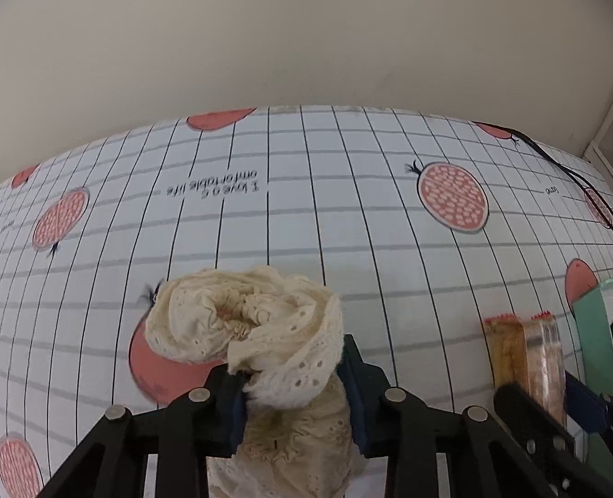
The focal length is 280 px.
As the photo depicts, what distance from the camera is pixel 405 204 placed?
0.537 feet

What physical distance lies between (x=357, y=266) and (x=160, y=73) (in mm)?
259

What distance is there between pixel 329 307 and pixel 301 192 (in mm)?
90

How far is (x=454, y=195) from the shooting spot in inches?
6.72

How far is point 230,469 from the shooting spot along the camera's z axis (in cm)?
7.3

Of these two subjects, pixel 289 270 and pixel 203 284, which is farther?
pixel 289 270

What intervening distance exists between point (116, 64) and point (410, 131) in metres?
0.27

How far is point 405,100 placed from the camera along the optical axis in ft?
0.82

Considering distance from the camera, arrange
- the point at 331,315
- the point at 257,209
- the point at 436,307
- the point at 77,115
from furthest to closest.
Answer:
the point at 77,115, the point at 257,209, the point at 436,307, the point at 331,315

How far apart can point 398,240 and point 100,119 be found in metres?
0.30

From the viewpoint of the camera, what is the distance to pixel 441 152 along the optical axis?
0.20 m

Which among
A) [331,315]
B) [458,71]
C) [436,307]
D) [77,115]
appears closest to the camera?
[331,315]

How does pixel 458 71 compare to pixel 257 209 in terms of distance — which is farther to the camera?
pixel 458 71

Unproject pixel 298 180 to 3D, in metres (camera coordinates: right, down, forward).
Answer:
(-0.005, -0.043, 0.173)

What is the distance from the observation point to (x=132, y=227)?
0.15m

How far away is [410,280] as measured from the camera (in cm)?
13.6

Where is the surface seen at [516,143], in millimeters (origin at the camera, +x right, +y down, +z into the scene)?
(218, -114, 219)

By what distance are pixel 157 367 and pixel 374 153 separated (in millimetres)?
188

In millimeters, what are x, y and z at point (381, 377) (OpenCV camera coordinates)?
(25, 42, 85)

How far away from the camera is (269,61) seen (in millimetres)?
248

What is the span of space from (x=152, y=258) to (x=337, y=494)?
147 mm

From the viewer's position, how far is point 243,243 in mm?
148

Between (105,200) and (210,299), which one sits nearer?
(210,299)
